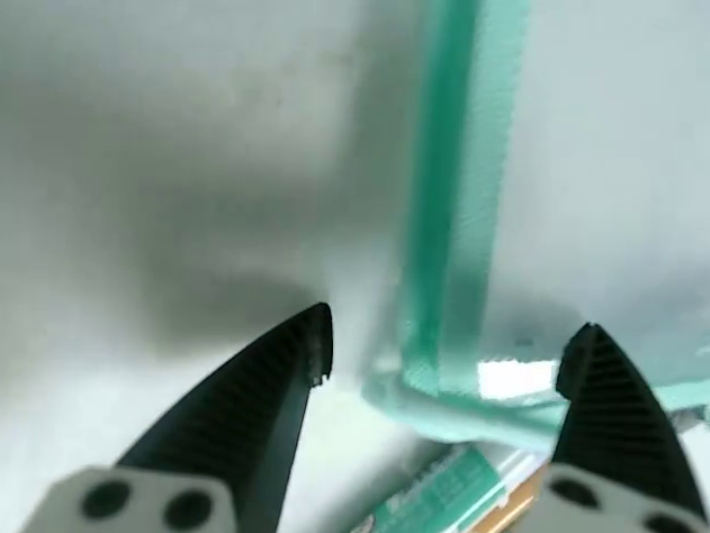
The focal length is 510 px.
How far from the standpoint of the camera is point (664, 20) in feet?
0.481

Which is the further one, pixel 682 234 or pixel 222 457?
pixel 682 234

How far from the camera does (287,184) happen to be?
4.37 inches

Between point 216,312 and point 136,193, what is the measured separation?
1.17 inches

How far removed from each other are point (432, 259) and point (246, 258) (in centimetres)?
4.6

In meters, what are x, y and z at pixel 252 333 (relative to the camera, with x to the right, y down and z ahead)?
(-0.024, 0.015, 0.117)

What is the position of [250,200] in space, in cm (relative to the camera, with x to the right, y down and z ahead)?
(-2.2, -1.4, 10.8)

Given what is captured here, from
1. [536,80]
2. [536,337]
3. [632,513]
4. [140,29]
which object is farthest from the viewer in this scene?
[536,337]

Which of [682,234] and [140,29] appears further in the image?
[682,234]

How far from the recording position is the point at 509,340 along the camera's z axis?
0.156 metres

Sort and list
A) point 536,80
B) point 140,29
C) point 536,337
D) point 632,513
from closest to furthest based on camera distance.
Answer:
point 632,513 → point 140,29 → point 536,80 → point 536,337

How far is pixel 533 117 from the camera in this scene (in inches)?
5.34

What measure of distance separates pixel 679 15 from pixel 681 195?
0.058 meters

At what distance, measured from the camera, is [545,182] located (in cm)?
14.4

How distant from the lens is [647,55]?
147 millimetres

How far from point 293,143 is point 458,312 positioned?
57mm

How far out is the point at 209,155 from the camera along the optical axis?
0.102m

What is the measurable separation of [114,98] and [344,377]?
0.270 ft

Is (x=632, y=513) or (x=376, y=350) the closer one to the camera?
(x=632, y=513)

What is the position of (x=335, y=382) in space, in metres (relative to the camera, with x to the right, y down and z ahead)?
(-0.005, 0.030, 0.132)

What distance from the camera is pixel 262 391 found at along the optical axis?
0.100 meters

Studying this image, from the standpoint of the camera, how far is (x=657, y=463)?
0.081m

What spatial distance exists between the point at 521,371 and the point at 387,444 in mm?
50
